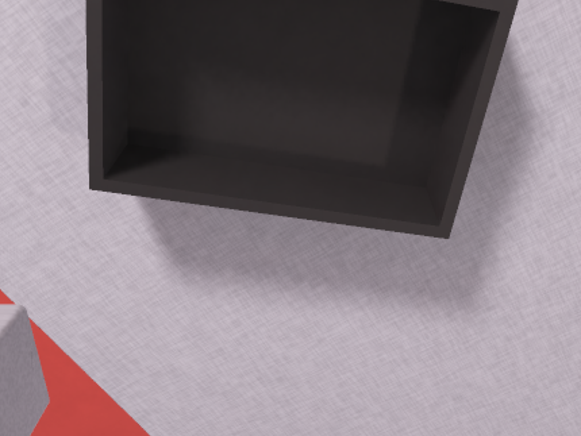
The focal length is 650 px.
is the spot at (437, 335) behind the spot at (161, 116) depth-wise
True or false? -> true
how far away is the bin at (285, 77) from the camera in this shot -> 41.8 centimeters.
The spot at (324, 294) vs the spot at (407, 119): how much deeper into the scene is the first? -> 6.8 centimeters farther.
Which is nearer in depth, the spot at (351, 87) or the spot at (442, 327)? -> The spot at (351, 87) sits closer.
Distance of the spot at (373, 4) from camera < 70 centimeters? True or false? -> true
